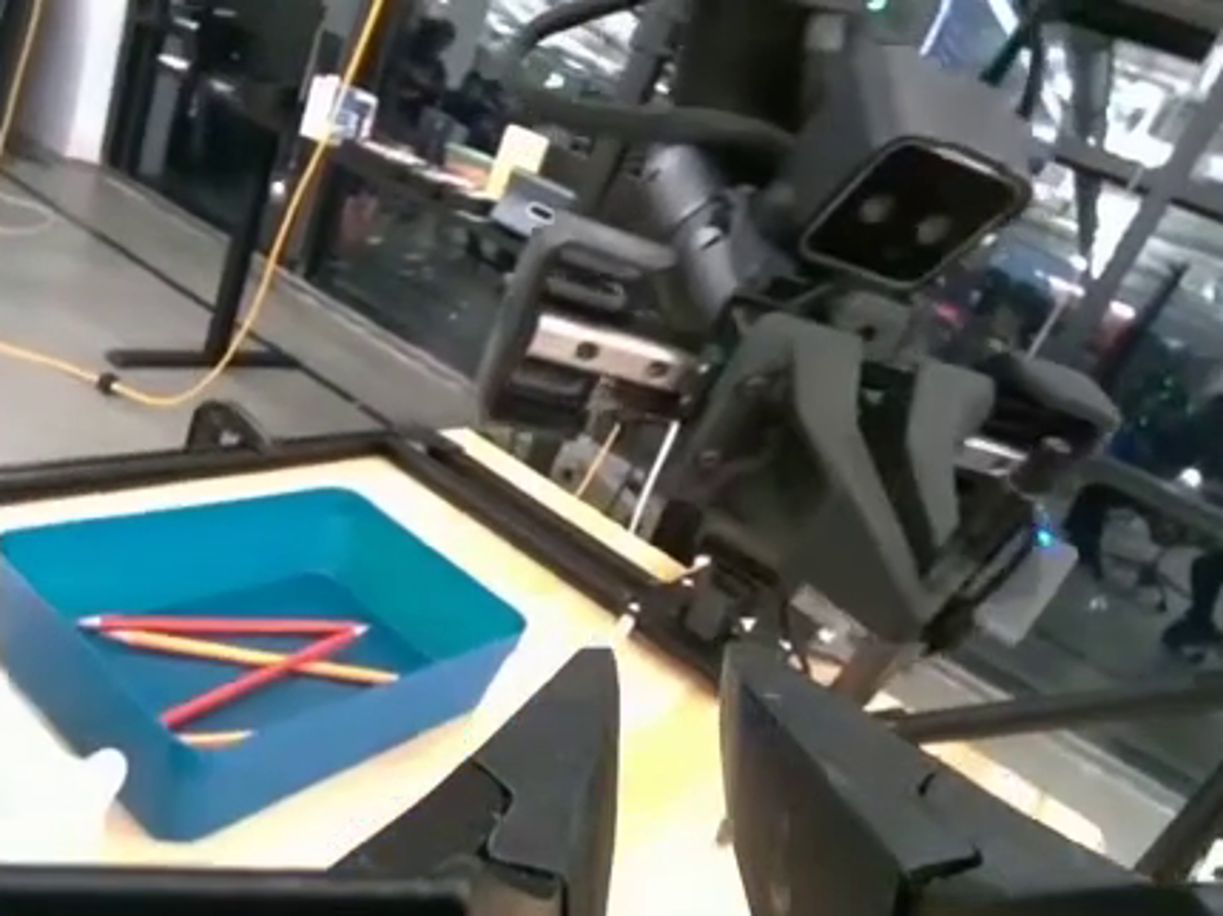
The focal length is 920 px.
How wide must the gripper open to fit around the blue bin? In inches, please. 11.0 inches
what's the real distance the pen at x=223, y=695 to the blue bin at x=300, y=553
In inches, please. 6.4 inches
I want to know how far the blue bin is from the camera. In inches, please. 25.8 inches
